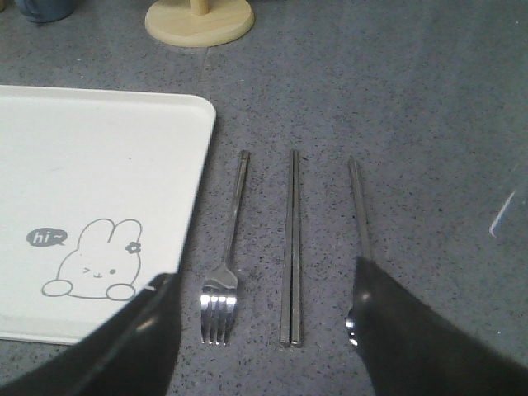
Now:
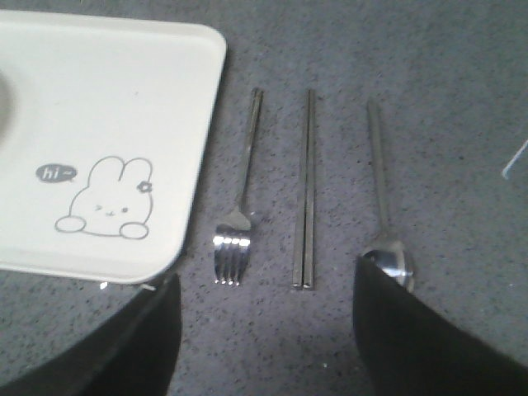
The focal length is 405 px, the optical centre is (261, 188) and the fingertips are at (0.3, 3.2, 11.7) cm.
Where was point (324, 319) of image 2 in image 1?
[314, 377]
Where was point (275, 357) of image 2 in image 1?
out of view
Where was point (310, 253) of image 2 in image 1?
[297, 308]
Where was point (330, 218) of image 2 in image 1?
[316, 271]
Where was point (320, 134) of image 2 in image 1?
[305, 191]
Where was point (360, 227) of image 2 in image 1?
[346, 280]
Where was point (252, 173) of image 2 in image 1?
[239, 230]
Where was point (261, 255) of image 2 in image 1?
[248, 312]
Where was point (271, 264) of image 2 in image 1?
[258, 321]
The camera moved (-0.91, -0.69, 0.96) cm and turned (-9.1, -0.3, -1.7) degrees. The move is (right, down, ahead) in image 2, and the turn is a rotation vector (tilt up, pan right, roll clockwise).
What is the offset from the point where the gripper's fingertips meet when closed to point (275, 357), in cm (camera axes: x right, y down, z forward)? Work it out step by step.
Same point in image 1: out of view, so can't triangulate
Estimated depth ≈ 25.3 cm
Right of the camera = (x - centre x) * depth / focal length = (275 - 261) * 25.3 / 405 = 0.9 cm
Down from the camera = (y - centre y) * depth / focal length = (357 - 188) * 25.3 / 405 = 10.6 cm
Offset = (right, down, depth) - fingertips = (0.9, 10.6, 25.3) - (0.3, 3.2, 11.7) = (0.6, 7.4, 13.6) cm
Is that point where the fingertips would close? no
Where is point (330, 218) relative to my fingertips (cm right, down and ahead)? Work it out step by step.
Same point in image 1: (316, 271)
Lens distortion: small
Corrected for the turn = (316, 271) rotated by (9.1, 0.3, 1.7) degrees = (316, 207)
Parallax in x = 316 - 330 = -14 px
Pixels from centre = 316 - 261 = 55 px
Depth = (focal length * move right - pixels from centre * move ahead) / parallax = (405 * (-0.91) - 55 * 0.96) / (-14) = (-368.55 - 52.8) / (-14) = -421.35 / (-14) = 30.1 cm
Right of the camera = (x - centre x) * depth / focal length = (330 - 261) * 30.1 / 405 = 5.1 cm
Down from the camera = (y - centre y) * depth / focal length = (218 - 188) * 30.1 / 405 = 2.2 cm
Offset = (right, down, depth) - fingertips = (5.1, 2.2, 30.1) - (0.3, 3.2, 11.7) = (4.8, -1.0, 18.4) cm
Is that point where the fingertips would close? no
